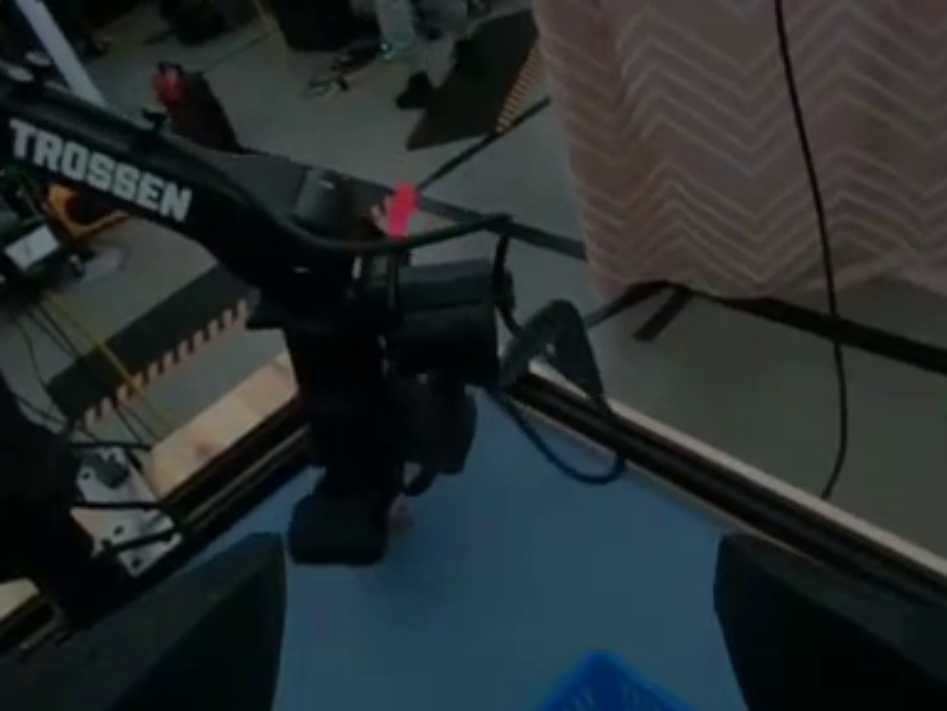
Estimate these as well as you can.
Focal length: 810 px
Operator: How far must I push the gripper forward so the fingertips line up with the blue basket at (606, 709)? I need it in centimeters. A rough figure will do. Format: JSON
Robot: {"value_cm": 25}
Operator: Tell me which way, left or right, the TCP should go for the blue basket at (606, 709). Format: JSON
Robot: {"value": "right"}
